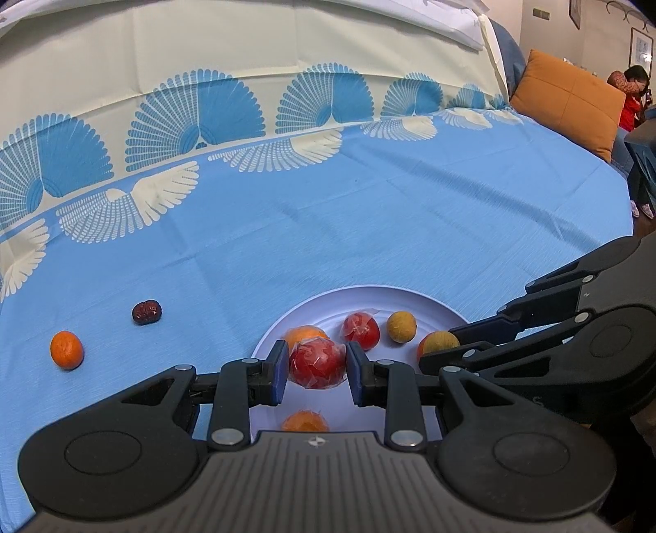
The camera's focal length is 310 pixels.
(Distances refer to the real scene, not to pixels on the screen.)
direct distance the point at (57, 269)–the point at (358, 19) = 0.780 meters
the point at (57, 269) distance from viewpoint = 0.319 meters
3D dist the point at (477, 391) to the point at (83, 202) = 0.571 meters
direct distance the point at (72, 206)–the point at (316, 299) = 0.455 meters
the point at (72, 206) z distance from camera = 0.384 meters
